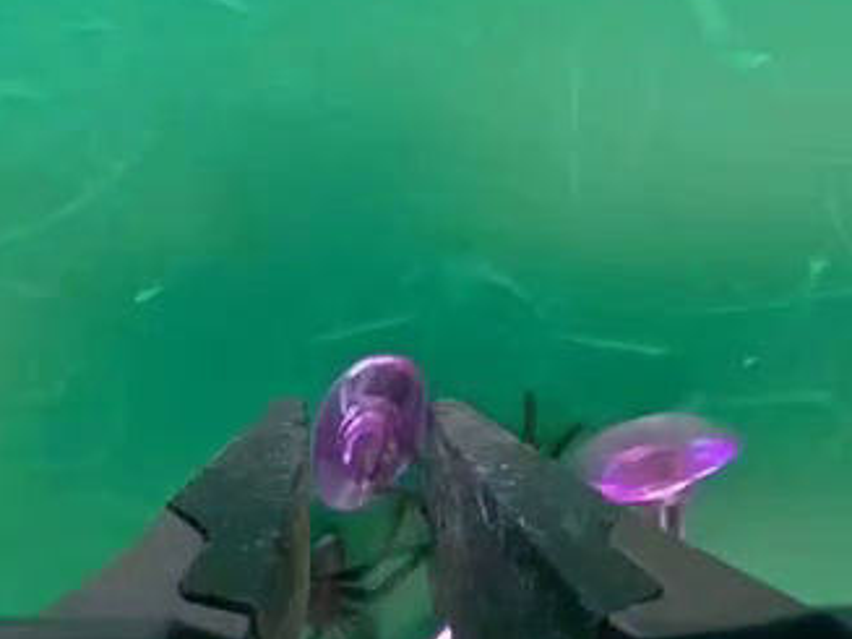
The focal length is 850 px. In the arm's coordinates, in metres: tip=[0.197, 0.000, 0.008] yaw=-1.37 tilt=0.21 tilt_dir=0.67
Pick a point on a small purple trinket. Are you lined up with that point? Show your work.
Small purple trinket: pixel (366, 426)
Spot straight below the gripper: (388, 412)
Gap right in the picture: about -0.003 m
Gap up in the picture: about -0.003 m
Picture right, in the arm's axes = (cos(yaw), sin(yaw)) = (cos(-1.37), sin(-1.37)) = (0.199, -0.980)
Picture up, in the arm's axes = (-sin(yaw), cos(yaw)) = (0.980, 0.199)
Move = gap right * picture right + gap up * picture up = -0.003 * (0.199, -0.980) + (-0.003) * (0.980, 0.199) = (-0.004, 0.002) m
Goal = tip + move = (0.197, 0.000) + (-0.004, 0.002) = (0.193, 0.002) m
Length of the move = sqrt((-0.004)^2 + 0.002^2) = 0.004 m
Lined up (within 0.02 m)? 0.004 < 0.02, so yes
